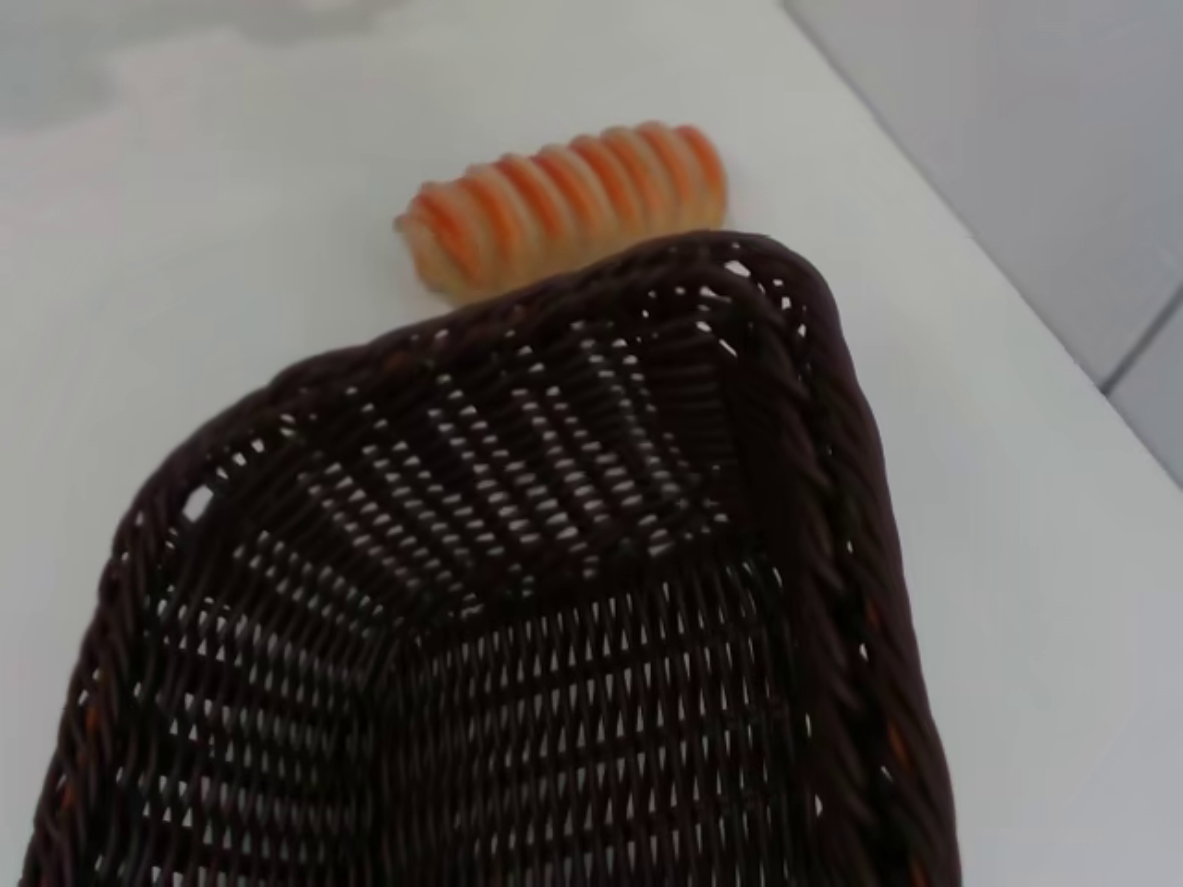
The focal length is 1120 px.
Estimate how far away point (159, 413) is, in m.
0.450
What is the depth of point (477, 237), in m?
0.467
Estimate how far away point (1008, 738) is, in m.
0.407
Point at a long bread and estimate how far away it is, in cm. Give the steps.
Position in the image: (564, 200)
Edge pixels: (409, 252), (719, 160)
Size in pixels = sqrt((719 - 409)^2 + (252 - 160)^2) = 323 px
Actual size: about 14.3 cm
Distance = focal length * actual size / size in pixels = 1120 * 14.3 / 323 = 49.6 cm
